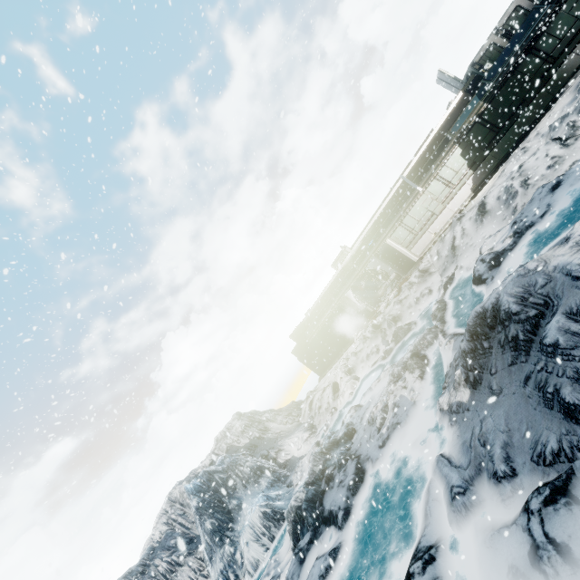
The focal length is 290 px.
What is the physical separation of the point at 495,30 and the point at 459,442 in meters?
22.8

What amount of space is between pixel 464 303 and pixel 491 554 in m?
9.88

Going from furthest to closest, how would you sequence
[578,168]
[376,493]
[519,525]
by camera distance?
[578,168] → [376,493] → [519,525]

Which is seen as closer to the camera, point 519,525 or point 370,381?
point 519,525

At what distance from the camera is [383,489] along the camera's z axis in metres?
9.22

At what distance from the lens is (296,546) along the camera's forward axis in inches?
436

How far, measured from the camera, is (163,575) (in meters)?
17.7

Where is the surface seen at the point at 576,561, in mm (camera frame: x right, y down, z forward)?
(3854, 3647, 3896)

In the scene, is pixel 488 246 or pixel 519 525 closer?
pixel 519 525

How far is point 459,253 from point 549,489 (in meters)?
13.4

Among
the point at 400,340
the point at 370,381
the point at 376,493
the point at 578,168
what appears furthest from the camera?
the point at 370,381

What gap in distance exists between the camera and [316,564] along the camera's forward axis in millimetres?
9219

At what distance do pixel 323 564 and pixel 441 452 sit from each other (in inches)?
199

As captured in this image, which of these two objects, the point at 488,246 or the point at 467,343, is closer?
the point at 467,343

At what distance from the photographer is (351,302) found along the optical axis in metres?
23.9

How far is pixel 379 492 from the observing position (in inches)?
368

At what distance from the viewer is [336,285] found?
87.0ft

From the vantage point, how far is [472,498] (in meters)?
5.81

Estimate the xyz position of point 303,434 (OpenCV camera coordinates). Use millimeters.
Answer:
(935, 10288, 20641)

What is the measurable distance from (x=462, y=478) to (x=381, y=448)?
447cm

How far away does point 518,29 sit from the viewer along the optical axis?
1552cm

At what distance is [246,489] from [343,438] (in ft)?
32.7

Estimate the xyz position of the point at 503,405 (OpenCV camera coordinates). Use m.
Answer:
(4.53, 2.45, 6.16)
